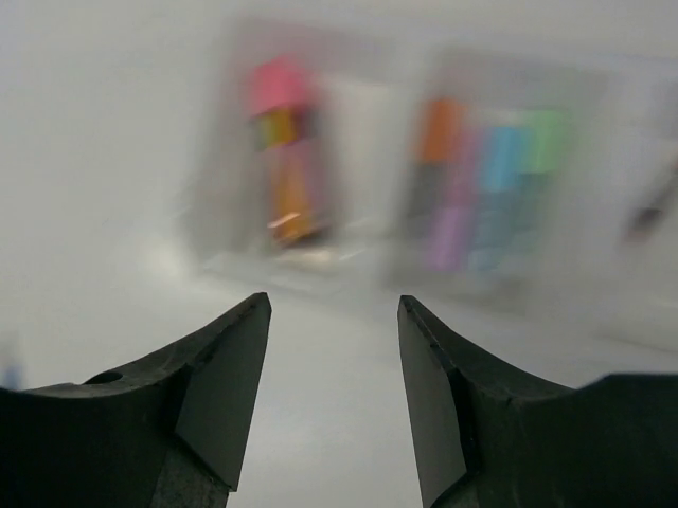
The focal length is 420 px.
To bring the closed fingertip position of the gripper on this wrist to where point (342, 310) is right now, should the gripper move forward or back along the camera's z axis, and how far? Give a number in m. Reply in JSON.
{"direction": "forward", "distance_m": 0.161}

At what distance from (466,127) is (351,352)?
183mm

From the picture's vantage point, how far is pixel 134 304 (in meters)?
0.330

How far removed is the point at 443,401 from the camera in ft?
0.254

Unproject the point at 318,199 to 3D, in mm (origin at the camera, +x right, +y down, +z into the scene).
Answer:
(-23, -38, 311)

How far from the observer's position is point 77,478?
52 mm

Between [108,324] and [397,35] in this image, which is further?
[108,324]

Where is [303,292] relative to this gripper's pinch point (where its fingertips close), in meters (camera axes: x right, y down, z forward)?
(-0.028, 0.012, 0.164)

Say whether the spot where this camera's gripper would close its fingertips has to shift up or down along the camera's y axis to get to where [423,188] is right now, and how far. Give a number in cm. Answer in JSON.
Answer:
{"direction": "up", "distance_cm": 6.3}

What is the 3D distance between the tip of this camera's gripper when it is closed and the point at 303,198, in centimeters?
14.0

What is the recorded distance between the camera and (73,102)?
0.335 m

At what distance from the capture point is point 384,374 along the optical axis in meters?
0.307

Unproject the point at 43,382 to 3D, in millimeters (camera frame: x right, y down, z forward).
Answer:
(-252, 109, 339)

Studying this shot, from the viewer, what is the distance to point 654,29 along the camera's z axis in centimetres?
28.4

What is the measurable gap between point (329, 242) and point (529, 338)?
0.519ft

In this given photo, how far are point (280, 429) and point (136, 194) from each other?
0.216 m

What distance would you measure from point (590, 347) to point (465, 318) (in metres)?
0.088

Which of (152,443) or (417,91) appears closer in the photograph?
(152,443)

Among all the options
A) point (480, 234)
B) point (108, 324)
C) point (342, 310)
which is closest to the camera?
point (480, 234)

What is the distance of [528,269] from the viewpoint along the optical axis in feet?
0.951

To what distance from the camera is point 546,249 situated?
11.37 inches

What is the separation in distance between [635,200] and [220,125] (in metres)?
0.305

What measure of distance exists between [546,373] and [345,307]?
0.492 ft

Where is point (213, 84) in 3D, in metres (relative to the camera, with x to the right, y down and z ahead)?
(-0.105, -0.130, 0.321)

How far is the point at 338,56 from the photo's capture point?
309 millimetres

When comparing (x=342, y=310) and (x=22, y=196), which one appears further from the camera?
(x=22, y=196)

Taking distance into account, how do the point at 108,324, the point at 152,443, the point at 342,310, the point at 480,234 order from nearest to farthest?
the point at 152,443, the point at 480,234, the point at 342,310, the point at 108,324
